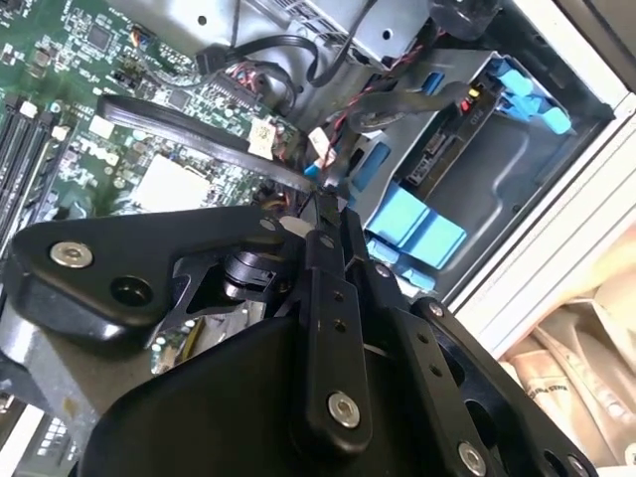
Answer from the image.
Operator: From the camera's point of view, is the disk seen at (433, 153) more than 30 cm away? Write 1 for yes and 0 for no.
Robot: 0
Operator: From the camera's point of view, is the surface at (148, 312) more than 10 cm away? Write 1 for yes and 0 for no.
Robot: 0
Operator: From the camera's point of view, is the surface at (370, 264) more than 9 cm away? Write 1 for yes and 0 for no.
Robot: 1
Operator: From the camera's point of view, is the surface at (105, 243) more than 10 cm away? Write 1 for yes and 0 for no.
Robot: 0
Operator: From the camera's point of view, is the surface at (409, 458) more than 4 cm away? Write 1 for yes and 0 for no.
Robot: 1
